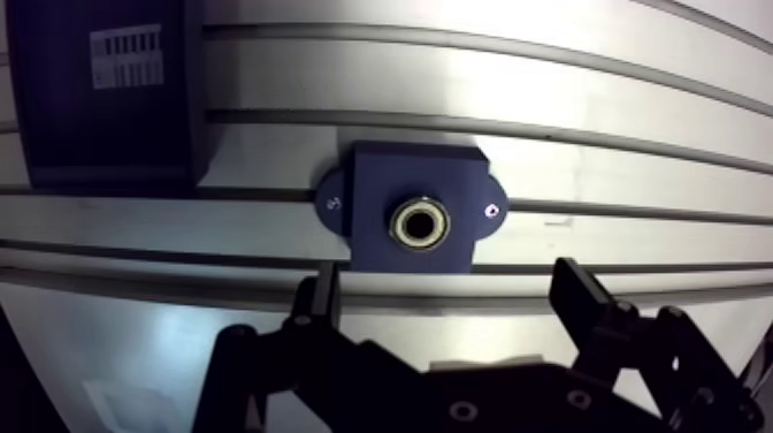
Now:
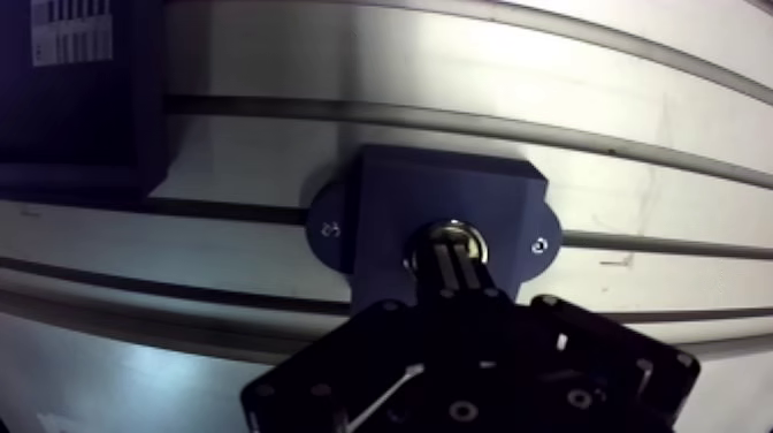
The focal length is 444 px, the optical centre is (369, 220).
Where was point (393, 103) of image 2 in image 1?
[377, 110]
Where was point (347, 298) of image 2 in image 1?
[348, 257]
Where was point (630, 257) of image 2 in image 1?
[570, 219]
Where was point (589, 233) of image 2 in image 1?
[532, 200]
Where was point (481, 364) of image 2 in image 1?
on the gripper
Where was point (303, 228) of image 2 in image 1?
[312, 204]
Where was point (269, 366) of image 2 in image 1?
[289, 315]
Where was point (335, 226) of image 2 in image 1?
[337, 201]
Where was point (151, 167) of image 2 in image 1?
[199, 164]
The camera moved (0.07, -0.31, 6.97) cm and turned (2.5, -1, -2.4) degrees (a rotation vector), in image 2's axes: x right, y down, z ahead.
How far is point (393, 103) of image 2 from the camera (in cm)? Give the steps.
In image 1: (377, 110)
Lens distortion: small
With the camera's turn undone = (377, 110) rotated by (-2.5, 1, 2.4) degrees = (389, 131)
Parallax in y = 131 - 103 = 28 px
Pixels from centre = 131 - 220 = -89 px
Depth = (focal length × move down - pixels from centre × move ahead) / parallax = (444 × (-0.31) - (-89) × 6.97) / 28 = (-137.64 - (-620.33)) / 28 = 482.69 / 28 = 17.2 cm
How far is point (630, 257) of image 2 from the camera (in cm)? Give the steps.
In image 1: (570, 219)
Lens distortion: too large to triangulate
Depth ≈ 21.0 cm
